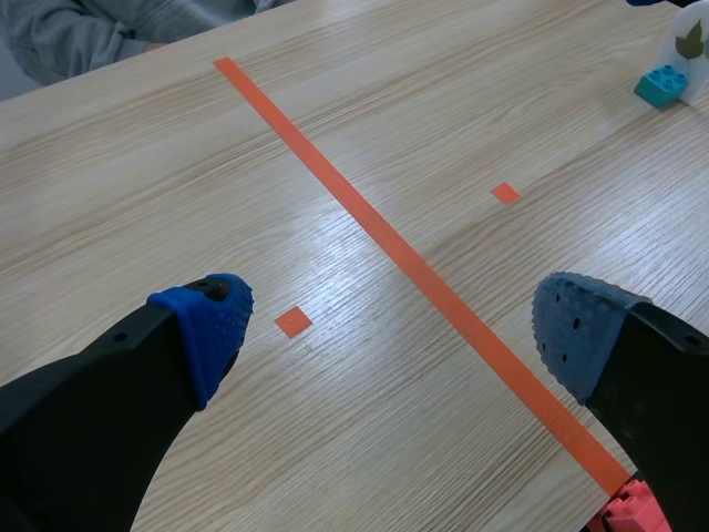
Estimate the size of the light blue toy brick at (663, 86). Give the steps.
True size: about 4.0 cm
Edge pixels: (647, 74), (678, 97)
Size in pixels = sqrt((678 - 647)^2 + (97 - 74)^2) = 39 px
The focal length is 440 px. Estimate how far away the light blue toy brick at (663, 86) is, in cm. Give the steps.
Distance = focal length * true size / size in pixels = 440 * 4.0 / 39 = 45.1 cm
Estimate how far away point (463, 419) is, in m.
0.28
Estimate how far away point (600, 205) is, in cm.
37.9
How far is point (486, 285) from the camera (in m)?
0.34
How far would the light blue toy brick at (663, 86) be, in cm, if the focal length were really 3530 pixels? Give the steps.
Distance = focal length * true size / size in pixels = 3530 * 4.0 / 39 = 362.1 cm
